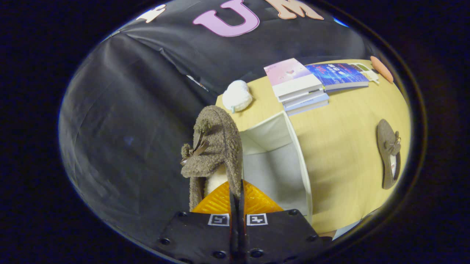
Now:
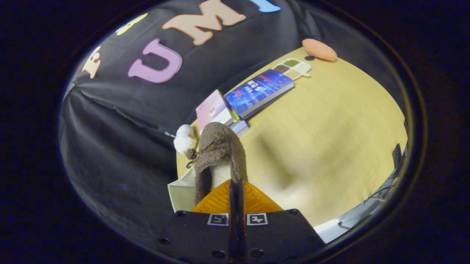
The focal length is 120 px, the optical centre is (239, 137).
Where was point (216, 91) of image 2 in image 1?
[293, 59]
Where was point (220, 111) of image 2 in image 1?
[303, 75]
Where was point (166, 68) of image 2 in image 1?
[239, 25]
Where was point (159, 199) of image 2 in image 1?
[171, 160]
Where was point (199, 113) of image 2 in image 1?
[269, 71]
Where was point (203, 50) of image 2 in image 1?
[283, 24]
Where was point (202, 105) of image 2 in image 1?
[274, 66]
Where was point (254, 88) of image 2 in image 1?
[337, 71]
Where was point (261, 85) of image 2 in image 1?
[343, 71]
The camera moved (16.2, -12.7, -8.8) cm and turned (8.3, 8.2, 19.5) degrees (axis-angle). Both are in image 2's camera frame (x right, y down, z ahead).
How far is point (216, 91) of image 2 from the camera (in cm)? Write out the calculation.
In image 1: (293, 59)
Lens distortion: too large to triangulate
Depth ~ 54.2 cm
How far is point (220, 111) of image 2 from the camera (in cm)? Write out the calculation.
In image 1: (303, 75)
Lens distortion: too large to triangulate
Depth ~ 45.2 cm
